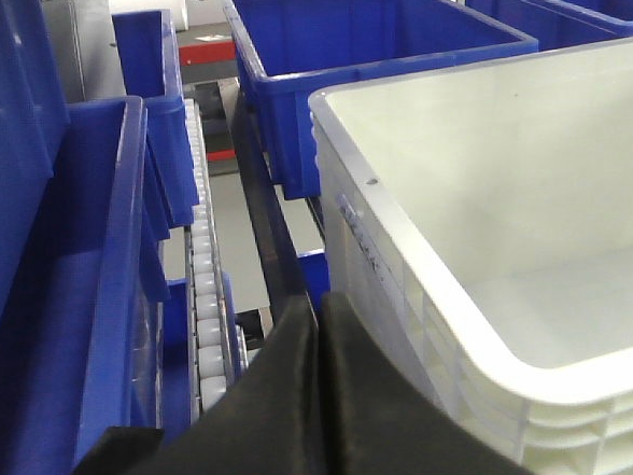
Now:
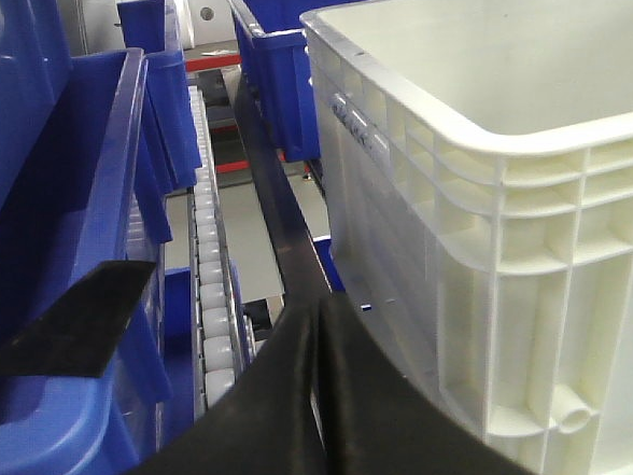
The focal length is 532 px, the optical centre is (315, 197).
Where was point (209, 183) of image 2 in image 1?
[206, 221]
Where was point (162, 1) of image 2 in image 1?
[158, 15]
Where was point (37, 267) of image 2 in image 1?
[32, 326]
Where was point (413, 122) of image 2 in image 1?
[433, 306]
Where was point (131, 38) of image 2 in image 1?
[127, 53]
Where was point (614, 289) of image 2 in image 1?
out of view
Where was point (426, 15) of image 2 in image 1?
[436, 96]
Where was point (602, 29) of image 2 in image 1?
[613, 105]
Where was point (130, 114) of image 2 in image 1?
[131, 202]
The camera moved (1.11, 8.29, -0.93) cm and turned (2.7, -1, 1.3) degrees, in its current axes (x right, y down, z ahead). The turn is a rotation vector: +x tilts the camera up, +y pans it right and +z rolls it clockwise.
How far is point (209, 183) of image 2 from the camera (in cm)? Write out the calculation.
In image 1: (206, 221)
Lens distortion: small
Corrected for the turn = (206, 221) rotated by (-2.7, 1, -1.3) degrees = (216, 248)
Parallax in y = 248 - 183 = 65 px
Pixels from centre = 248 - 197 = 51 px
Depth = (focal length * move down - pixels from centre * move ahead) / parallax = (532 * 8.29 - 51 * (-0.93)) / 65 = (4410.28 - (-47.43)) / 65 = 4457.71 / 65 = 68.6 cm
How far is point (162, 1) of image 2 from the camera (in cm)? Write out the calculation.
In image 1: (158, 15)
Lens distortion: small
Corrected for the turn = (158, 15) rotated by (-2.7, 1, -1.3) degrees = (167, 47)
Parallax in y = 47 - 1 = 46 px
Pixels from centre = 47 - 197 = -150 px
Depth = (focal length * move down - pixels from centre * move ahead) / parallax = (532 * 8.29 - (-150) * (-0.93)) / 46 = (4410.28 - 139.5) / 46 = 4270.78 / 46 = 92.8 cm
